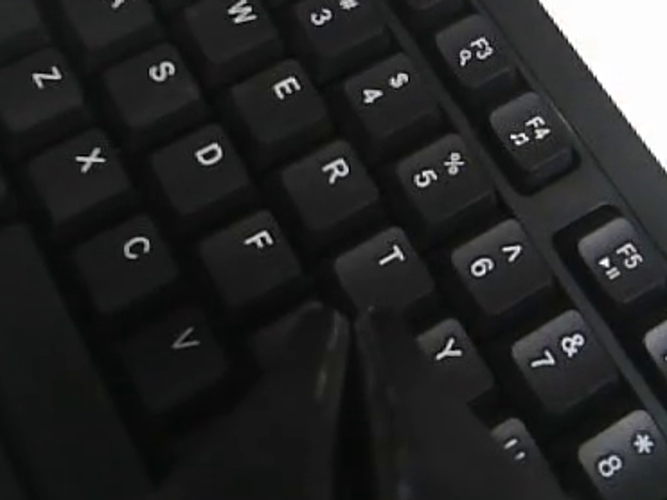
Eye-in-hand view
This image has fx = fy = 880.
What two moves in the plane at right angles to the fingers would put the TCP in line with the keyboard near (186, 69)?
[a] right: 1.2 inches, up: 1.3 inches
[b] right: 1.2 inches, down: 1.3 inches
[c] left: 1.2 inches, down: 1.3 inches
[d] left: 1.2 inches, up: 1.3 inches
[d] left: 1.2 inches, up: 1.3 inches
Would moving the gripper 1 inch in its pointing direction leave it still before the keyboard near (186, 69)?
[a] No
[b] Yes
[b] Yes
